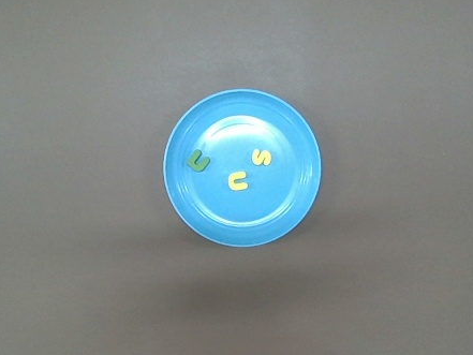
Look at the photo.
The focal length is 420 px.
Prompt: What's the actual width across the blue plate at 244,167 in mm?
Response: 199

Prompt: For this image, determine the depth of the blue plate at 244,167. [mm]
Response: 540

